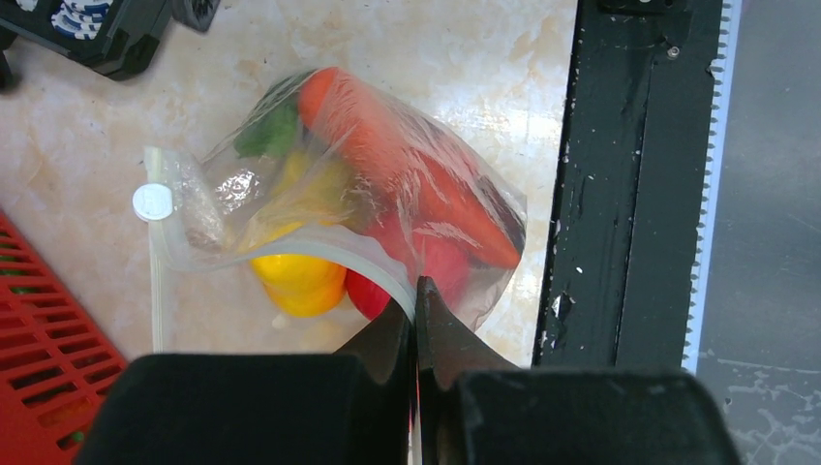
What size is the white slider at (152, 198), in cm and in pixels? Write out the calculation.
Physical size: about 1.6 cm
Opposite edges: (151, 183), (154, 221)
Apparent size = sqrt((154 - 151)^2 + (221 - 183)^2) = 38 px
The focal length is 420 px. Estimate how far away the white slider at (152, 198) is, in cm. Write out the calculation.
Distance from the camera = focal length * physical size / apparent size = 420 * 1.6 / 38 = 17.7 cm
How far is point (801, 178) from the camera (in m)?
0.341
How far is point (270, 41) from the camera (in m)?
0.363
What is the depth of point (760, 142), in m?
0.343
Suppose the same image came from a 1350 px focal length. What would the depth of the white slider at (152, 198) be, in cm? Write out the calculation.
Distance from the camera = focal length * physical size / apparent size = 1350 * 1.6 / 38 = 56.8 cm
